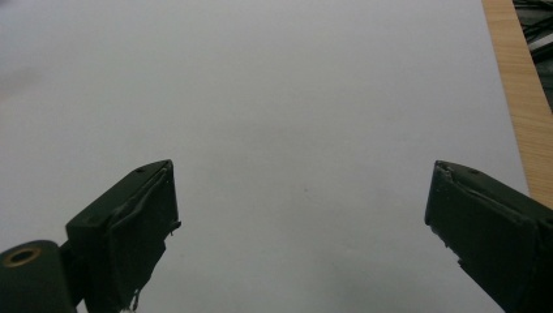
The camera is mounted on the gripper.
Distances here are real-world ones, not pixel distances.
the spot at [123, 82] → the spot at [354, 97] length - 0.18 m
the spot at [123, 209] → the spot at [359, 158] length - 0.14 m
the spot at [73, 102] → the spot at [51, 213] length - 0.10 m
the spot at [51, 213] z-depth - 0.17 m
the spot at [73, 102] depth value - 0.22 m
nearer of the spot at [359, 158] and the spot at [123, 82] - The spot at [359, 158]
